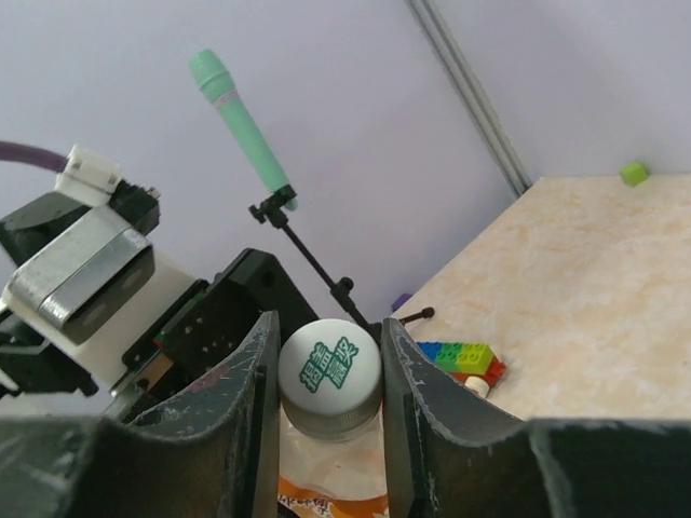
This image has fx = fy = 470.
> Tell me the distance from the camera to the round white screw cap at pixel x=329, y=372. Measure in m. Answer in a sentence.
The round white screw cap at pixel x=329, y=372 sits about 0.122 metres away.
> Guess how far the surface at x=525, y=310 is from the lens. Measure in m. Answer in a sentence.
It's 0.624 metres away.
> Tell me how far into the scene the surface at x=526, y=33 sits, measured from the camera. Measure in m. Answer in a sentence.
The depth is 0.712 metres.
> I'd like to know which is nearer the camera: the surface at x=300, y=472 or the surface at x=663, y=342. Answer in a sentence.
It looks like the surface at x=300, y=472 is nearer.
